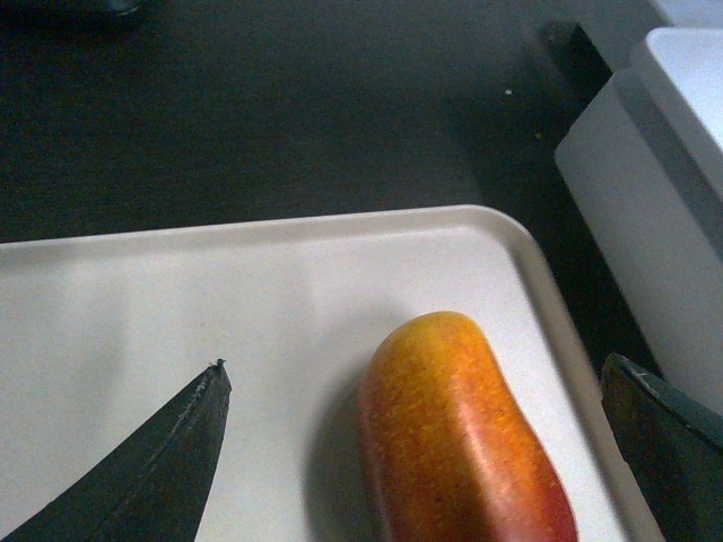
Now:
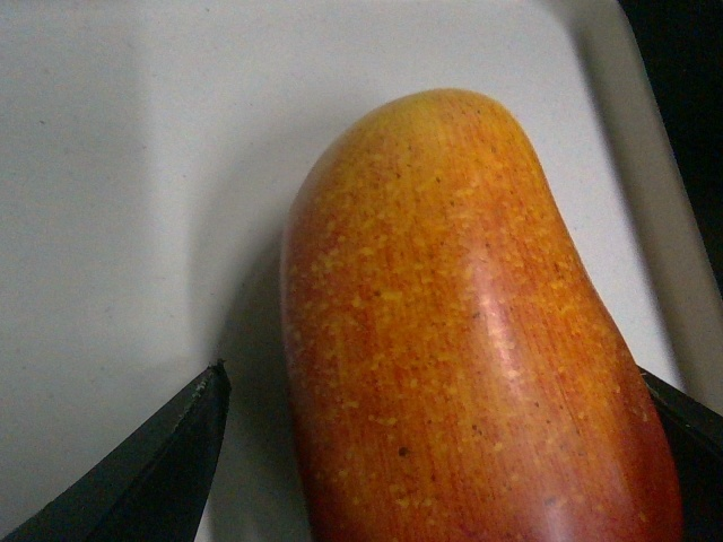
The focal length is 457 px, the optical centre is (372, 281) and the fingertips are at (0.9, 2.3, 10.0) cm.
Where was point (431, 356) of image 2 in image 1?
[447, 454]
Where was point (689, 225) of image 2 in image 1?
[586, 365]
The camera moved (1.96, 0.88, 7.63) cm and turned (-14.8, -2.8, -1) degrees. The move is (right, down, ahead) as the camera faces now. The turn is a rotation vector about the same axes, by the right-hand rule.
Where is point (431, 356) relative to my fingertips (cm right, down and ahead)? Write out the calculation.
Match in image 1: (447, 454)
Lens distortion: small
Without the rotation = (447, 454) rotated by (14.8, 2.8, 1) degrees = (463, 331)
Shift in x = 463 - 431 = 32 px
Pixels from centre = 463 - 372 = 91 px
Depth = (focal length * move right - pixels from centre * move ahead) / shift = (457 * 1.96 - 91 * 7.63) / 32 = (895.72 - 694.33) / 32 = 201.39 / 32 = 6.3 cm
Right of the camera = (x - centre x) * depth / focal length = (431 - 372) * 6.3 / 457 = 0.8 cm
Down from the camera = (y - centre y) * depth / focal length = (356 - 281) * 6.3 / 457 = 1.0 cm
From the fingertips = (right, down, depth) - fingertips = (0.8, 1.0, 6.3) - (0.9, 2.3, 10.0) = (-0.1, -1.3, -3.7) cm
Between the fingers? no
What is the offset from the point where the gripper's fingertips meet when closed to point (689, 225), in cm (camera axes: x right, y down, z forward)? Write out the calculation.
Match in image 1: (586, 365)
Lens distortion: small
Without the rotation = (586, 365) rotated by (14.8, 2.8, 1) degrees = (610, 250)
Shift in x = 610 - 689 = -79 px
Pixels from centre = 610 - 372 = 238 px
Depth = (focal length * move right - pixels from centre * move ahead) / shift = (457 * 1.96 - 238 * 7.63) / (-79) = (895.72 - 1815.94) / (-79) = -920.22 / (-79) = 11.6 cm
Right of the camera = (x - centre x) * depth / focal length = (689 - 372) * 11.6 / 457 = 8.0 cm
Down from the camera = (y - centre y) * depth / focal length = (225 - 281) * 11.6 / 457 = -1.4 cm
From the fingertips = (right, down, depth) - fingertips = (8.0, -1.4, 11.6) - (0.9, 2.3, 10.0) = (7.1, -3.7, 1.6) cm
Between the fingers? no
